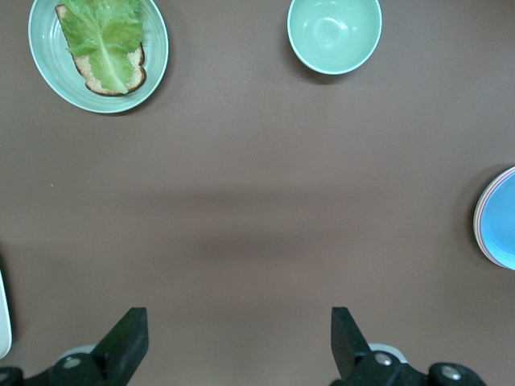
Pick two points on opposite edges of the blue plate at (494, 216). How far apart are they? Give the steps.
Physical size ≈ 15.0 cm
Edges: (494, 179), (494, 262)
Size in pixels = 262 − 179 = 83 px
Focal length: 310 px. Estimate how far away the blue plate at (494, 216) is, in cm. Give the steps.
Distance from the camera = focal length × physical size / size in pixels = 310 × 15.0 / 83 = 56.0 cm
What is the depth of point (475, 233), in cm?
54.4
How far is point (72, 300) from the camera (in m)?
0.561
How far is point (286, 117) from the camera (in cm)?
50.9
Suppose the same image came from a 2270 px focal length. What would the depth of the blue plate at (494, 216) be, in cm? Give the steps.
Distance from the camera = focal length × physical size / size in pixels = 2270 × 15.0 / 83 = 410.2 cm
